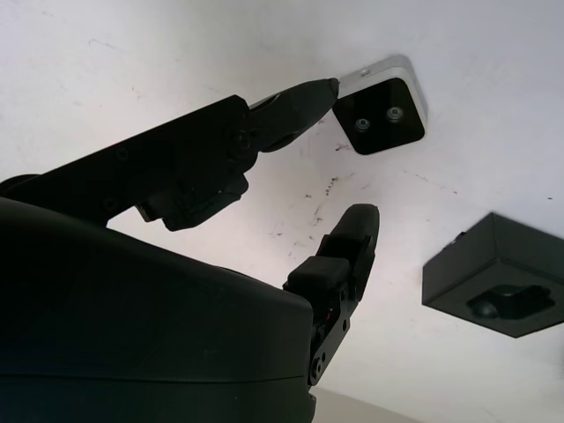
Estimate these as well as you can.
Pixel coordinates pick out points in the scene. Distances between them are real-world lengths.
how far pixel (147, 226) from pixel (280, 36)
0.290 m
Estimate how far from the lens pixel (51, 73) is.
0.257 m
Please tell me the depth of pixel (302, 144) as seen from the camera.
0.238 m
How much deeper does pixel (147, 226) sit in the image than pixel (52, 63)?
0.151 m
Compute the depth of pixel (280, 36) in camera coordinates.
0.185 m
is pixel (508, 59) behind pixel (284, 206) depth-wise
No
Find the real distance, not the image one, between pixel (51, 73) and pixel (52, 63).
0.011 m
